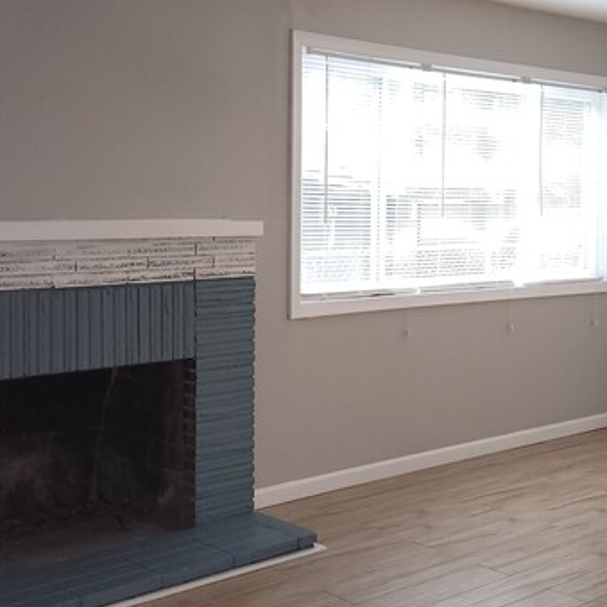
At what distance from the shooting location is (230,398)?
4380 mm

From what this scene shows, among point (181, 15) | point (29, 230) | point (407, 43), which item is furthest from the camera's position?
point (407, 43)

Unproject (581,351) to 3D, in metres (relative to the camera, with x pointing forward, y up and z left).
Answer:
(6.35, -0.29, -1.68)

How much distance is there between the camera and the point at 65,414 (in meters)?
4.37

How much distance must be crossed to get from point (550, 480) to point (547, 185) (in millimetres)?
1770

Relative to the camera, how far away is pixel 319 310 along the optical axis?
4.94 m

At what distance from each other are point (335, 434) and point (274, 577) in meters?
1.23

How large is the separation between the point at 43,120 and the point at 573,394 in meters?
3.69

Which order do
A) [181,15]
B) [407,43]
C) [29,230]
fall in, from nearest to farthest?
[29,230] < [181,15] < [407,43]

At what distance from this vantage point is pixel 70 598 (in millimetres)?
3592

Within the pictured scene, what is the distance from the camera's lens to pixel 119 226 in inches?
156

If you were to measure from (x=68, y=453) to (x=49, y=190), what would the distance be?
1.10 m

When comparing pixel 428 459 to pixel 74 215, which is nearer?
pixel 74 215

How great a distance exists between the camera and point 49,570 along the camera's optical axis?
12.7 ft

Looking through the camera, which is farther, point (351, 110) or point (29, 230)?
point (351, 110)

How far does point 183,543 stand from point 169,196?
1398mm

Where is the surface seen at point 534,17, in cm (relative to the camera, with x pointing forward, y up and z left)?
(586, 161, -130)

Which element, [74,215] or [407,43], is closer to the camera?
[74,215]

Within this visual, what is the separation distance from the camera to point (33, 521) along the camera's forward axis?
4312 mm

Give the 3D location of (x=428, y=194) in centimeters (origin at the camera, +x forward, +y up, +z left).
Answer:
(542, 56, -65)

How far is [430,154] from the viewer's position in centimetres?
540

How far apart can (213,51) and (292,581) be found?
2195mm

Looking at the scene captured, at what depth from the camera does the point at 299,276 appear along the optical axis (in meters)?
4.88
